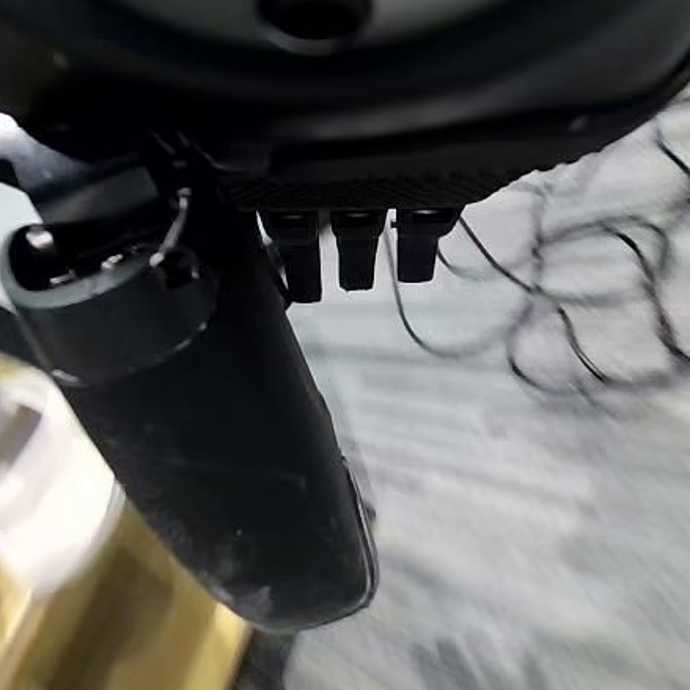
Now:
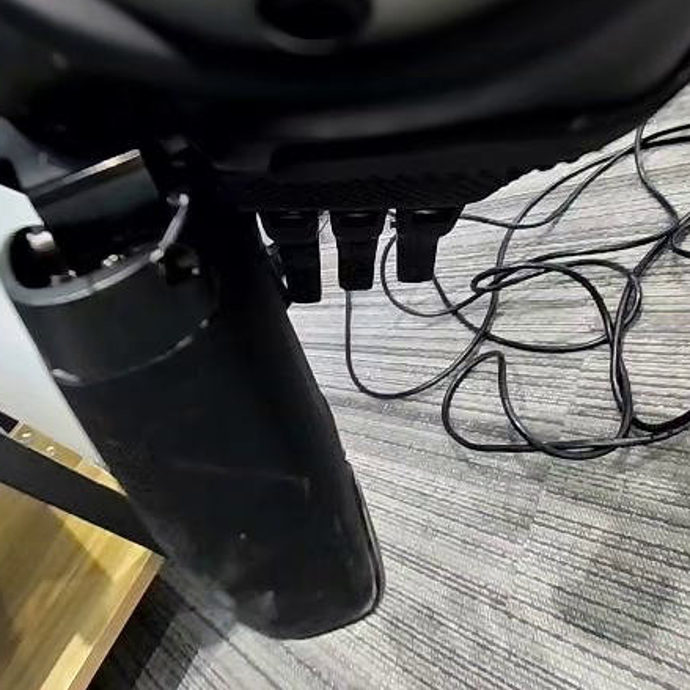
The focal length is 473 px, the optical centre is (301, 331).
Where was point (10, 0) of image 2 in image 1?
on the gripper
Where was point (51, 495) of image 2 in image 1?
hidden
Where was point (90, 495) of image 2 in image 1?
hidden
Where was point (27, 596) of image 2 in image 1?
hidden
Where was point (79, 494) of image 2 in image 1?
hidden
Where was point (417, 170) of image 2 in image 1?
on the gripper
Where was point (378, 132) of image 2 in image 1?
on the gripper
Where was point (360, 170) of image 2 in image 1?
on the gripper
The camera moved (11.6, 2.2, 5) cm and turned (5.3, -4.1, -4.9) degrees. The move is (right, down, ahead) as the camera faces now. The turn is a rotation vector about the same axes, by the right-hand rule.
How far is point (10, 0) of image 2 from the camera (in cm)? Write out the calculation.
Same point in image 1: it moves with the camera, so can't triangulate
Estimated depth ~ 4.2 cm
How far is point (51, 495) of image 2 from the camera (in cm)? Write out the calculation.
Same point in image 1: hidden, so can't triangulate
Estimated depth ~ 29.7 cm
